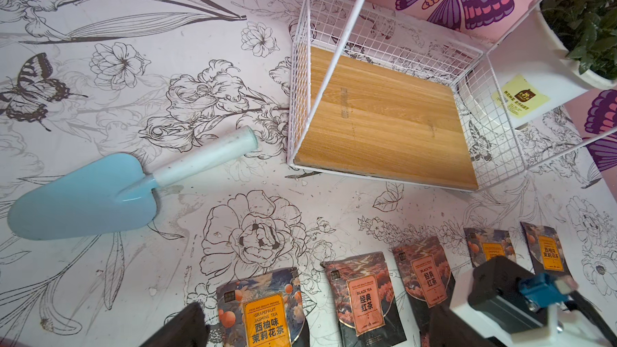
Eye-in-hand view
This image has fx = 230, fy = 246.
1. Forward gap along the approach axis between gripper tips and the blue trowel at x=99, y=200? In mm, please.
114 millimetres forward.
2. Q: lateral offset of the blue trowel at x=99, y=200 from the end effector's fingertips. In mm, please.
Roughly 193 millimetres to the left.
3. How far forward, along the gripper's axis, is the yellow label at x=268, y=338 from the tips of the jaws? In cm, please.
Looks like 6 centimetres.
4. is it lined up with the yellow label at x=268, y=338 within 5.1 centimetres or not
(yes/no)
No.
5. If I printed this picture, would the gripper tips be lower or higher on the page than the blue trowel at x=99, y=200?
In the picture, the gripper tips appear lower than the blue trowel at x=99, y=200.
